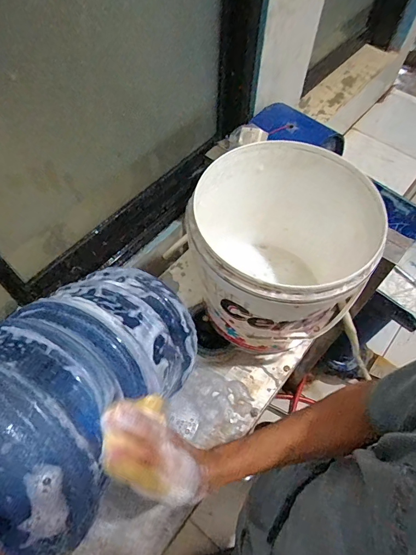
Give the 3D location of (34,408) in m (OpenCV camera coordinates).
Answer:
(-0.162, 0.121, 0.341)

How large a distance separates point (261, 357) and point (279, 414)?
72.2 cm

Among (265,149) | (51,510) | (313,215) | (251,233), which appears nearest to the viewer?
(51,510)

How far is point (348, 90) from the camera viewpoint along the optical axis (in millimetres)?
1591

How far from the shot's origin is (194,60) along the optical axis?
2.689 ft

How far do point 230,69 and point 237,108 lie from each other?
10.2cm

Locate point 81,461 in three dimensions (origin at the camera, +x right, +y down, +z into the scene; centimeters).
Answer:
(-12.1, 17.7, 35.3)

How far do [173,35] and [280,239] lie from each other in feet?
1.608

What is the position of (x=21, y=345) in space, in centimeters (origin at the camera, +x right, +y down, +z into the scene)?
(-20.4, 7.4, 40.0)

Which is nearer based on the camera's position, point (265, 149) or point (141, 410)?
point (141, 410)

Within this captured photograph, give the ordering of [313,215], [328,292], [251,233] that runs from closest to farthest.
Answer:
[328,292] < [313,215] < [251,233]

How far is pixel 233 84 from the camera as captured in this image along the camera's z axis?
88.0cm

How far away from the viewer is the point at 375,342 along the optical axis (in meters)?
1.458

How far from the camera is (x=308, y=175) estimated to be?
696 millimetres

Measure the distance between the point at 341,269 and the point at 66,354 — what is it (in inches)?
22.49

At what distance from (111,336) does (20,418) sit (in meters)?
0.153

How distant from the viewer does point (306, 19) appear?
845mm

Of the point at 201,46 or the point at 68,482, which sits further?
the point at 201,46

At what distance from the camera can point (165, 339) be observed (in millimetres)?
547

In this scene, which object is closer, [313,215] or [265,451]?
[265,451]

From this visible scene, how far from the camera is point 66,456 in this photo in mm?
344

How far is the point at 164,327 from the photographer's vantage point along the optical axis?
551 mm

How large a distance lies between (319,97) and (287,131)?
803 mm
